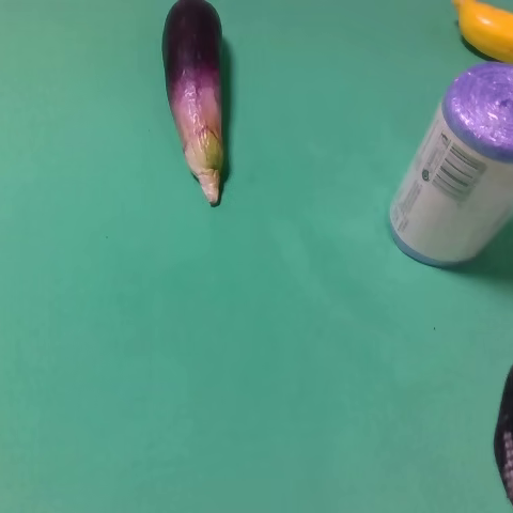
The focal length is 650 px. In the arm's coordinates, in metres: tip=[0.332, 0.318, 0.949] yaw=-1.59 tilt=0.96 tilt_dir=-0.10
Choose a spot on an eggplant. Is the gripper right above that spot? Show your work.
Eggplant: pixel (191, 40)
Spot straight below the gripper: below the image
Error right in the image ~ 0.010 m
Error up in the image ~ 0.328 m
Image right, in the arm's axes = (cos(yaw), sin(yaw)) = (cos(-1.59), sin(-1.59)) = (-0.019, -1.000)
Image up, in the arm's axes = (-sin(yaw), cos(yaw)) = (1.000, -0.019)
Move = error right * image right + error up * image up = 0.010 * (-0.019, -1.000) + 0.328 * (1.000, -0.019) = (0.328, -0.016) m
Goal = tip + move = (0.332, 0.318) + (0.328, -0.016) = (0.660, 0.302) m
Distance to move = sqrt(0.328**2 + (-0.016)**2) = 0.328 m
Lined up (within 0.02 m)? 0.328 >= 0.02, so no
